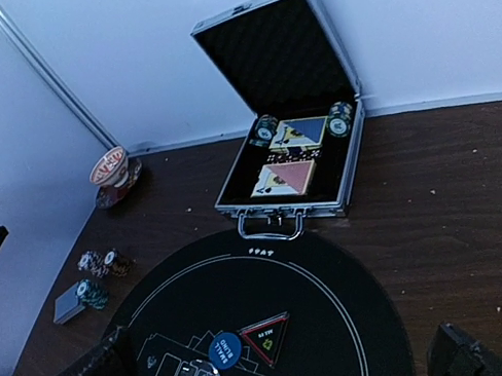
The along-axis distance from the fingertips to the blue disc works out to 0.197m.
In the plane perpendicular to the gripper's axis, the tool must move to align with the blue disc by 0.071m left and 0.278m down.
